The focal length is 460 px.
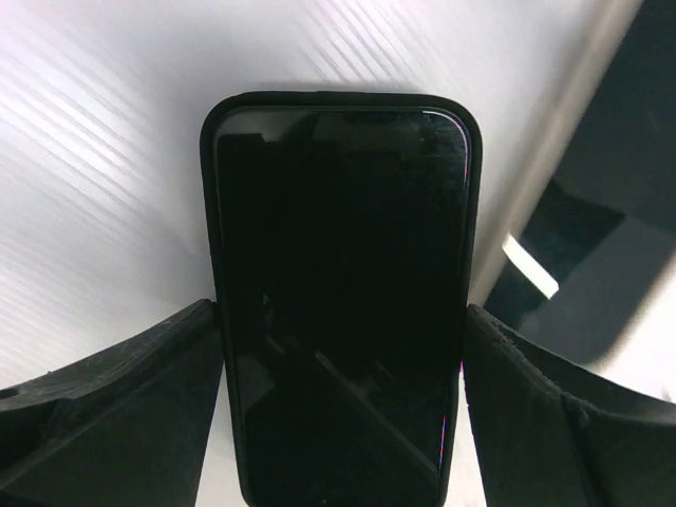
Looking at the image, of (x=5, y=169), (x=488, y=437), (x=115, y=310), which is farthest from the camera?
(x=115, y=310)

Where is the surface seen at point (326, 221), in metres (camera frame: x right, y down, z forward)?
(-0.003, -0.009, 0.123)

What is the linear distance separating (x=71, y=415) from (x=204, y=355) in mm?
55

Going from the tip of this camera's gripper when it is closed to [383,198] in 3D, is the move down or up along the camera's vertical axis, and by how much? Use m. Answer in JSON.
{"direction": "up", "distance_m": 0.033}

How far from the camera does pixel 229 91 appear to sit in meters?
0.130

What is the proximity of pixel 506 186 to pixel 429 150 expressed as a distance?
4.9cm

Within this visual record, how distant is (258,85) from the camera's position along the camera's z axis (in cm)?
13.0

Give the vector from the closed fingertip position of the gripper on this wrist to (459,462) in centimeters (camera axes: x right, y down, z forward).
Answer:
(5.6, 7.8, 5.9)

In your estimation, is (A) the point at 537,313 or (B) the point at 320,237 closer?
(B) the point at 320,237

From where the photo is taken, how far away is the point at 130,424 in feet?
0.285

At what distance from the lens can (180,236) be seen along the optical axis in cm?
14.5

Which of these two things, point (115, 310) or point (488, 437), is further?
point (115, 310)

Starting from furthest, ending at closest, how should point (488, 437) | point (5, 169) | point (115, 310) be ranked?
point (115, 310) > point (5, 169) > point (488, 437)

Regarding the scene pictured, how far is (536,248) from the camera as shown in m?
0.153

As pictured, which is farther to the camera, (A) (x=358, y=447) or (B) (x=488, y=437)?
(A) (x=358, y=447)

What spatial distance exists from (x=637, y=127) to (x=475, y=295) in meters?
0.074

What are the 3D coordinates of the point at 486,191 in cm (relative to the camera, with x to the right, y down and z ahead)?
(5.0, -2.1, 15.3)

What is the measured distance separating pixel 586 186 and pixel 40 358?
190mm

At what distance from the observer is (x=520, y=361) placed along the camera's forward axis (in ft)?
0.300

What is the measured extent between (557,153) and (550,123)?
11 mm

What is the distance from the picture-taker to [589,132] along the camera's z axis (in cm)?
13.8

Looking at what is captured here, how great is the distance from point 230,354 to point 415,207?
0.225 feet

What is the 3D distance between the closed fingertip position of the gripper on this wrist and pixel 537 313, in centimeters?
7.4

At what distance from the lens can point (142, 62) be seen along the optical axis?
0.406 ft

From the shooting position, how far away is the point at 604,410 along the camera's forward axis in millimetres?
64

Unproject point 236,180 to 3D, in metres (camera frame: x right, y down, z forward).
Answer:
(-0.026, -0.019, 0.119)

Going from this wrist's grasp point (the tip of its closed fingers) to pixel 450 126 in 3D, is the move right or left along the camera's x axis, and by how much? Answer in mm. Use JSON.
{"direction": "right", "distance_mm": 28}
